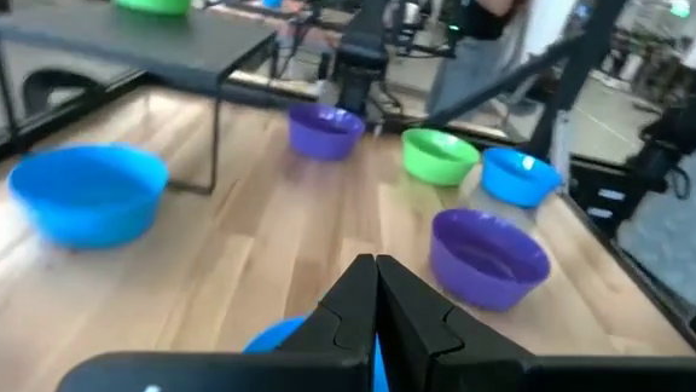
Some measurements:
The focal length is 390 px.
Need the closer of pixel (236, 266) and pixel (431, 364) to the camera.
pixel (431, 364)
At what distance from the camera does pixel (283, 82) appear, in cm?
76.2
Depth reading at pixel (279, 87), in cm?
73.0
What's the z-distance of pixel (533, 338) from the camera, in cm?
35.1
I'd like to know how much farther pixel (307, 223) is than pixel (4, 386) from where the camera is. Give it in cm.
21.2
What is the Euclidean distance between pixel (279, 87) and pixel (431, 364), in cm?
72.0
What's the distance between pixel (283, 82) and pixel (533, 338), in cm?
61.3
Roughly how far is pixel (4, 386) from pixel (236, 266) in the actual scene, in cm?
16.8
